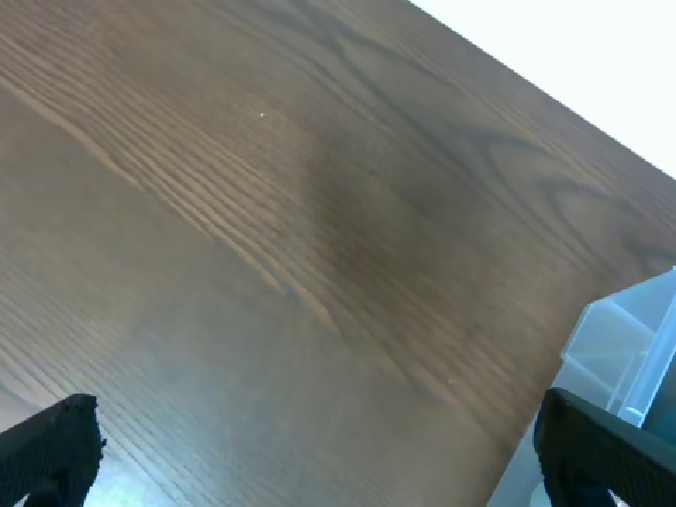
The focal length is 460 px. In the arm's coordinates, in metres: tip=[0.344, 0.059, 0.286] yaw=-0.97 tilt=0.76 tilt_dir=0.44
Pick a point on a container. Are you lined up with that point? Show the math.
Container: pixel (661, 349)
Spot straight below the gripper: (252, 397)
Gap right in the image ≈ 0.251 m
Gap up in the image ≈ 0.030 m
Image right, in the arm's axes = (cos(yaw), sin(yaw)) = (cos(-0.97), sin(-0.97)) = (0.565, -0.825)
Image up, in the arm's axes = (-sin(yaw), cos(yaw)) = (0.825, 0.565)
Move = gap right × image right + gap up × image up = 0.251 × (0.565, -0.825) + 0.030 × (0.825, 0.565) = (0.167, -0.190) m
Goal = tip + move = (0.344, 0.059) + (0.167, -0.190) = (0.511, -0.131) m
Length of the move = √(0.167² + (-0.190)²) = 0.253 m
Lined up (within 0.02 m)? 0.253 ≥ 0.02, so no
